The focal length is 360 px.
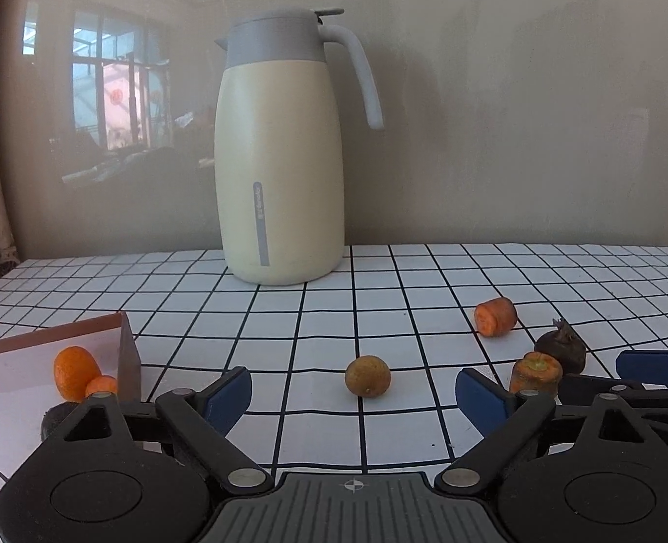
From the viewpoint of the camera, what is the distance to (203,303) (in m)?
0.33

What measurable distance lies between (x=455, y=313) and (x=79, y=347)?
29.9cm

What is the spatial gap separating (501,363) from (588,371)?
7.2cm

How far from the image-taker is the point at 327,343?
0.895ft

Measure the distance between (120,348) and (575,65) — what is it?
0.60 metres

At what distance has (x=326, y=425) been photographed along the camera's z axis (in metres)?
0.20

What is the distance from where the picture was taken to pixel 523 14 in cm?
35.2

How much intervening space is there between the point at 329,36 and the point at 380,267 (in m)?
0.25

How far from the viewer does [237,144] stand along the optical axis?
0.31 metres

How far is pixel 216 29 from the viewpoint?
0.38m

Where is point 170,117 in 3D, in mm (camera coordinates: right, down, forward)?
(-222, -209, 428)

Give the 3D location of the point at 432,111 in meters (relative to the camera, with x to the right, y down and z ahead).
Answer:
(0.122, -0.203, 0.418)

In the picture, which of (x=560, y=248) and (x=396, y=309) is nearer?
(x=396, y=309)

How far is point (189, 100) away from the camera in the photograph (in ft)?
1.38

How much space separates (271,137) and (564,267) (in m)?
0.36

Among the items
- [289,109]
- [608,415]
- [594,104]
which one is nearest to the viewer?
[608,415]

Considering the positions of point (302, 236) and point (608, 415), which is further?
point (302, 236)

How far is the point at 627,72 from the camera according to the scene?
360 mm

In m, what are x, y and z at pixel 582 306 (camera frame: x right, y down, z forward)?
(0.244, 0.032, 0.298)

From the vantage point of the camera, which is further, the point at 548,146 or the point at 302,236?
the point at 548,146

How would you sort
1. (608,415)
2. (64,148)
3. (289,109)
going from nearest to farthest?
(608,415)
(289,109)
(64,148)

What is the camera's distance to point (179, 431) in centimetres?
7.4

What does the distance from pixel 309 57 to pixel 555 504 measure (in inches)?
13.88
